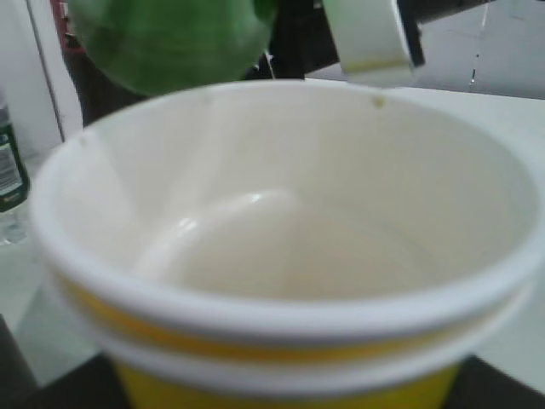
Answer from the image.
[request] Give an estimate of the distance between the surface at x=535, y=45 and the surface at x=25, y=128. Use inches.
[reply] The real-world distance between the surface at x=535, y=45 and the surface at x=25, y=128 is approximately 23.9 inches.
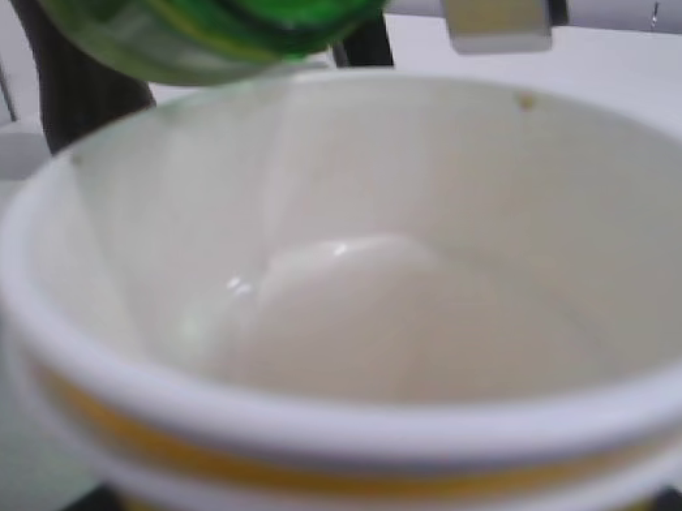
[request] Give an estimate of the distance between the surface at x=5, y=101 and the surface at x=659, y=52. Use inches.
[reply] The real-world distance between the surface at x=5, y=101 and the surface at x=659, y=52 is approximately 18.8 inches.
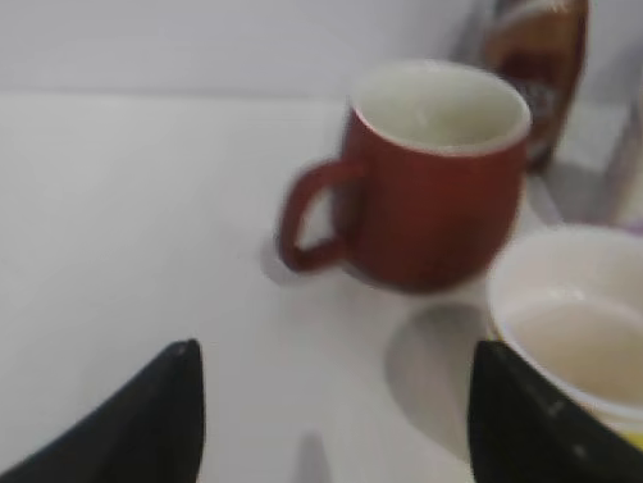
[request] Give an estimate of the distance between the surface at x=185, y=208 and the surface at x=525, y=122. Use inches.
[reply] The real-world distance between the surface at x=185, y=208 and the surface at x=525, y=122 is approximately 7.0 inches.
